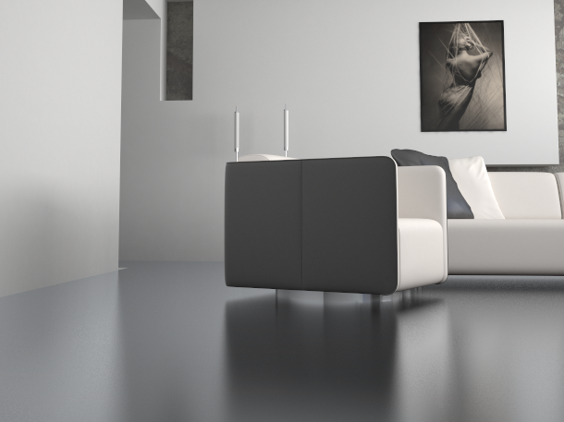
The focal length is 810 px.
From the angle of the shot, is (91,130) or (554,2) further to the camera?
(554,2)

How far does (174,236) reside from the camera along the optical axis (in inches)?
294

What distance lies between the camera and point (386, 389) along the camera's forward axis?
185cm

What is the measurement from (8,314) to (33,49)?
1675 millimetres

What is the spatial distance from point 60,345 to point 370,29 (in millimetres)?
5569

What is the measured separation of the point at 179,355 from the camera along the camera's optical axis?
7.41 ft

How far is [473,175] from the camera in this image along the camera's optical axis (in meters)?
5.44

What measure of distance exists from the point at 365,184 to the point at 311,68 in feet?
12.8

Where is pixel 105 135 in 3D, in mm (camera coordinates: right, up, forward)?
(-1246, 535, 5680)

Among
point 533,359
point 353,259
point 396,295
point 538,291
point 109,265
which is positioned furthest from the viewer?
point 109,265

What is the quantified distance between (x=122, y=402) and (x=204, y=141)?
5877mm

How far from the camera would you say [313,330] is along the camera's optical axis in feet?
9.25

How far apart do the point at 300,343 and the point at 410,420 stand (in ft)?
3.13

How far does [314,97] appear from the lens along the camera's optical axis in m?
7.40

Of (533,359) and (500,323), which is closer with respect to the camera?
(533,359)

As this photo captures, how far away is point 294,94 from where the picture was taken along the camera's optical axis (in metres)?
7.41

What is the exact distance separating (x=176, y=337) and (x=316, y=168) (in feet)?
4.64

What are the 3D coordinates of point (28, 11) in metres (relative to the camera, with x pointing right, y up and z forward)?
(-1.34, 1.05, 4.16)

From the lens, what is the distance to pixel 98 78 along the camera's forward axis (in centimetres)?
547

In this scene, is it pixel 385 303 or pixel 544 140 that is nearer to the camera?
pixel 385 303

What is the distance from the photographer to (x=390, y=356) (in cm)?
229

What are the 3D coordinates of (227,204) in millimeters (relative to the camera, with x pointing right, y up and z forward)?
(-268, 34, 4018)

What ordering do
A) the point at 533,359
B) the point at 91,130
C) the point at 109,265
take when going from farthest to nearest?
1. the point at 109,265
2. the point at 91,130
3. the point at 533,359
